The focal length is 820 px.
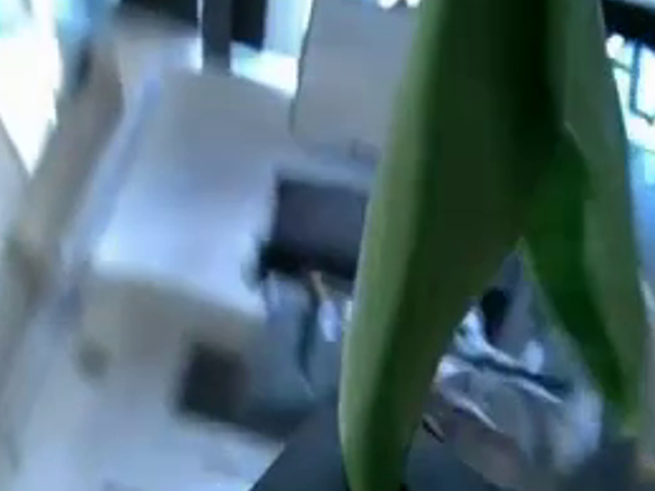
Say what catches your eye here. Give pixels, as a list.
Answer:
- leaf (446,216)

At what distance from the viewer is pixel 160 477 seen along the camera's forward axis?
11.174 ft

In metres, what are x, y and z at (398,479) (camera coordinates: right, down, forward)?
(0.007, 0.024, 0.084)

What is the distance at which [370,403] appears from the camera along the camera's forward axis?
3.51 inches

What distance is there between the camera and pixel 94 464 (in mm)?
3389

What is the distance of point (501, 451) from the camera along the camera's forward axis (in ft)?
12.592

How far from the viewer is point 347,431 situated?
0.091 m

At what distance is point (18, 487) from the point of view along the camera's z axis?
10.844 ft

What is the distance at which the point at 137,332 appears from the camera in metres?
3.644

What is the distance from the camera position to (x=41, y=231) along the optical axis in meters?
3.749
